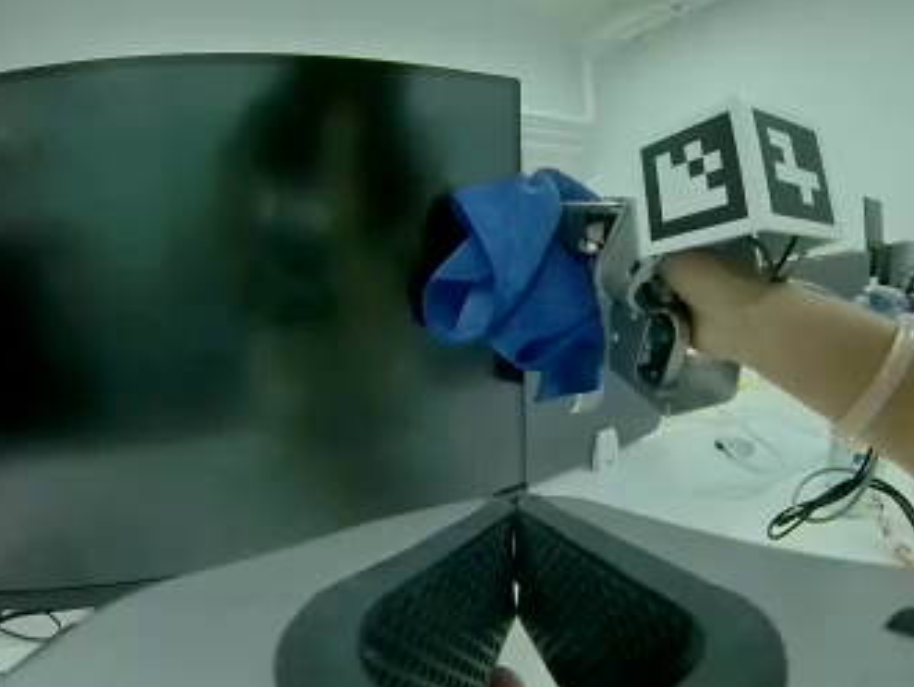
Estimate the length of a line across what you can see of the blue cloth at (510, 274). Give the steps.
Physical span ≈ 12.8 cm
Opposite edges: (504, 181), (517, 363)
Span in the image = √((517 − 504)² + (363 − 181)²) = 182 px
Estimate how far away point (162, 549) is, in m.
0.211
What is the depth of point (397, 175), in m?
0.264
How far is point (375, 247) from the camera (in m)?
0.264
